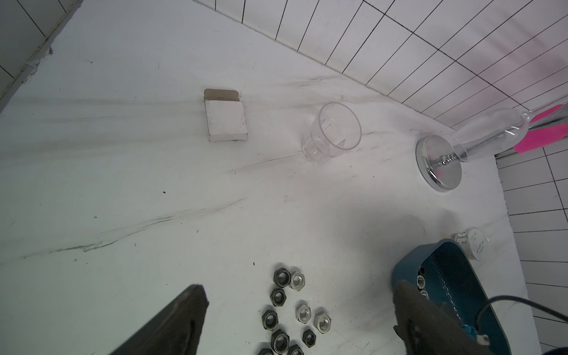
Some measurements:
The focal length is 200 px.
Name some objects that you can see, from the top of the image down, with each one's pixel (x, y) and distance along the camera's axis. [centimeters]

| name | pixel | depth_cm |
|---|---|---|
| small white box | [226, 119] | 32.8 |
| clear drinking glass | [498, 131] | 35.9 |
| round chrome stand | [437, 162] | 51.3 |
| metal hex nut | [282, 277] | 31.2 |
| teal plastic bin | [450, 279] | 41.9 |
| metal hex nut | [297, 281] | 32.0 |
| metal hex nut | [278, 296] | 30.3 |
| metal hex nut | [303, 314] | 31.2 |
| metal hex nut | [270, 319] | 29.1 |
| metal hex nut | [322, 321] | 31.9 |
| metal hex nut | [308, 337] | 30.6 |

